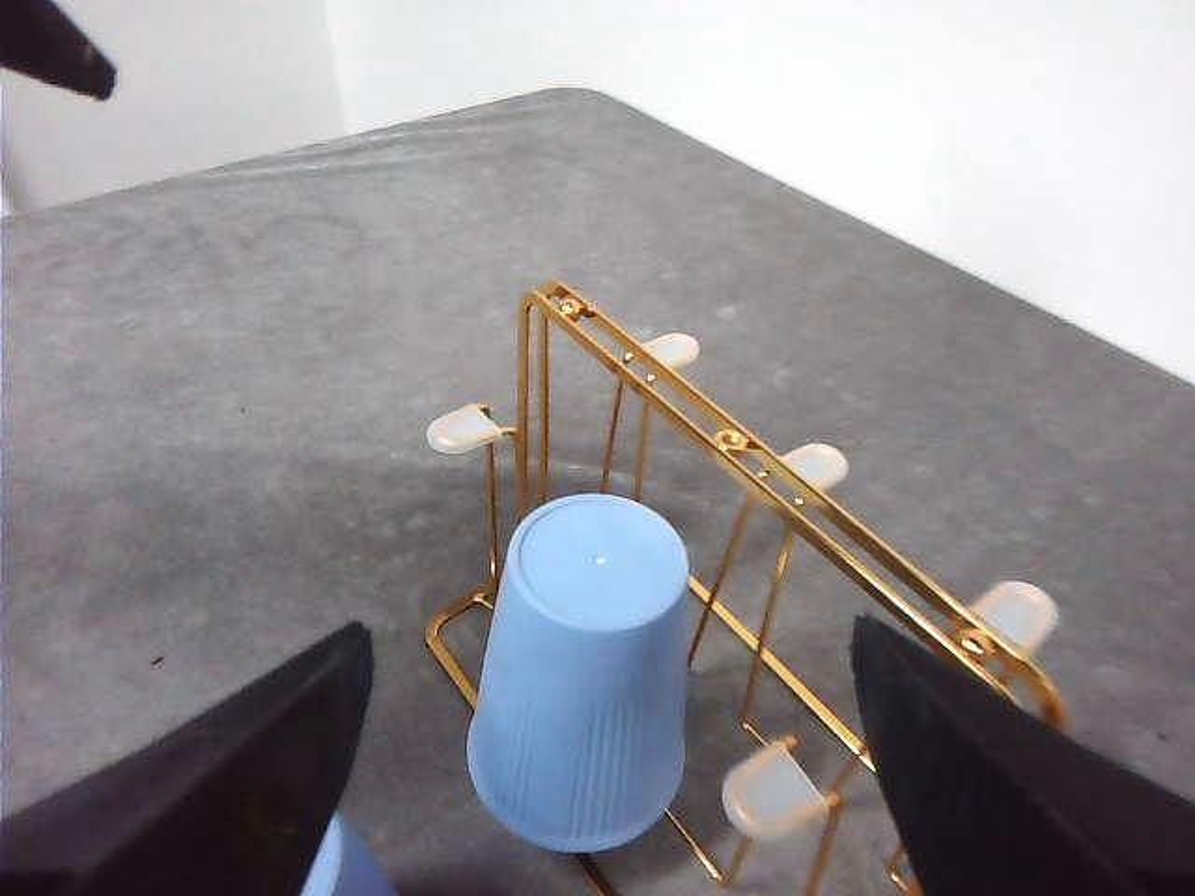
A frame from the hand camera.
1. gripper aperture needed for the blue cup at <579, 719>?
6.8 cm
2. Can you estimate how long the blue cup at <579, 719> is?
Roughly 12.4 cm at its longest.
